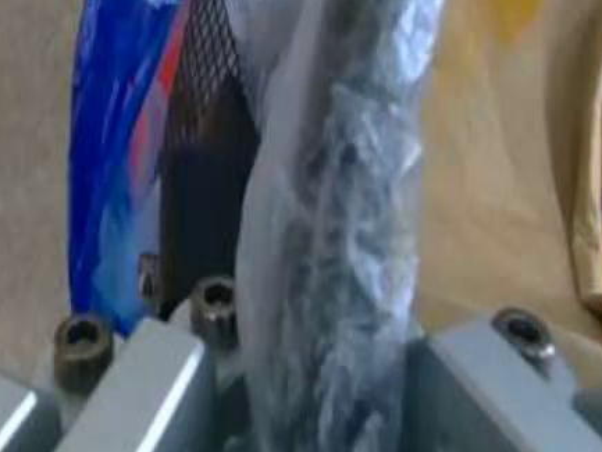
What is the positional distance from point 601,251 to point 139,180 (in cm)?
13.0

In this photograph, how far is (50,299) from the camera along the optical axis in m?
0.429

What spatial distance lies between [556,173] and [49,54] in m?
0.327

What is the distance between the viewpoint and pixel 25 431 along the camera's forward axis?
8.2 cm

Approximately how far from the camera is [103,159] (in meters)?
0.153

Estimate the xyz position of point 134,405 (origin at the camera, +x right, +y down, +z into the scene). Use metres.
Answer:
(-0.021, 0.016, 0.083)

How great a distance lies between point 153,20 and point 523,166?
110 millimetres

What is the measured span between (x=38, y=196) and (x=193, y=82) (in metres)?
0.317

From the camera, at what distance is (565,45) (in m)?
0.200

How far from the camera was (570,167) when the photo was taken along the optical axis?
0.205 m

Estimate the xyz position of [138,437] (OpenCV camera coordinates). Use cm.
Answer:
(-1.9, 1.8, 7.9)

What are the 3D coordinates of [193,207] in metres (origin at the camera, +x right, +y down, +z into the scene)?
(-0.022, -0.003, 0.138)

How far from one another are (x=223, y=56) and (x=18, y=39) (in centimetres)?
32.5

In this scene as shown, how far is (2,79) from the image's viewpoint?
0.407m

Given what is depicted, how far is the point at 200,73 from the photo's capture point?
0.464ft

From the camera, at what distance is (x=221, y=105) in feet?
0.457

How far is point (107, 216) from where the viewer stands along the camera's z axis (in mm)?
153
